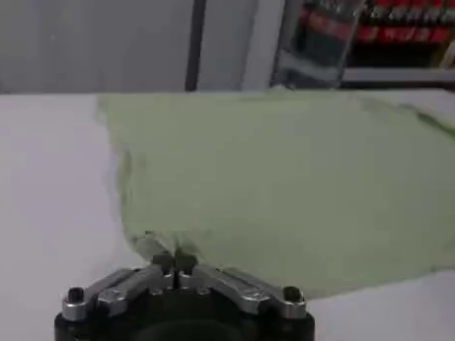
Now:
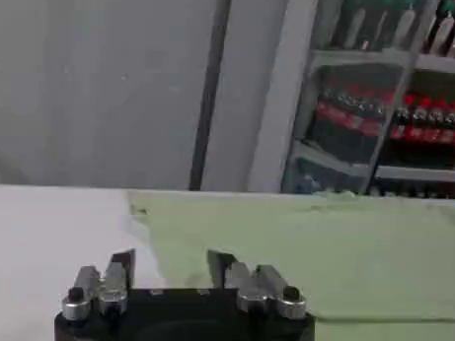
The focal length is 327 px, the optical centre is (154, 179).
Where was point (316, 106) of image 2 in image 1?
[301, 12]
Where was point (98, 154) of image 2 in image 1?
[95, 75]
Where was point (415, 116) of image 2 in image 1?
[389, 16]
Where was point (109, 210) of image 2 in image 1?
[82, 108]
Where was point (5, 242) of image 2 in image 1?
[8, 129]
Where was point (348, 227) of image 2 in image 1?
[267, 113]
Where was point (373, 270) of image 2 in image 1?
[265, 138]
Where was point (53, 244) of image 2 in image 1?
[40, 129]
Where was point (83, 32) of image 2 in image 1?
out of view
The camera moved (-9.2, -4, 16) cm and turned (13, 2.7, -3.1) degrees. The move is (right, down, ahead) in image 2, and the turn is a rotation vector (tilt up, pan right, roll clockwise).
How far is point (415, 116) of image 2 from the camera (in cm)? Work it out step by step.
In image 1: (389, 16)
Lens distortion: small
With the camera's turn undone = (389, 16) rotated by (-13, -2.7, 3.1) degrees = (356, 115)
Parallax in x = 356 − 415 = -59 px
Pixels from centre = 356 − 154 = 202 px
Depth = (focal length × move right − pixels from centre × move ahead) ÷ parallax = (327 × (-9.2) − 202 × 16) ÷ (-59) = (-3008.4 − 3232) ÷ (-59) = -6240.4 ÷ (-59) = 105.8 cm
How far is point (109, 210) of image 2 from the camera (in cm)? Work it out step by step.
In image 1: (82, 108)
Lens distortion: small
With the camera's turn undone = (82, 108) rotated by (-13, -2.7, 3.1) degrees = (69, 179)
Parallax in x = 69 − 109 = -40 px
Pixels from centre = 69 − 154 = -85 px
Depth = (focal length × move right − pixels from centre × move ahead) ÷ parallax = (327 × (-9.2) − (-85) × 16) ÷ (-40) = (-3008.4 − (-1360)) ÷ (-40) = -1648.4 ÷ (-40) = 41.2 cm
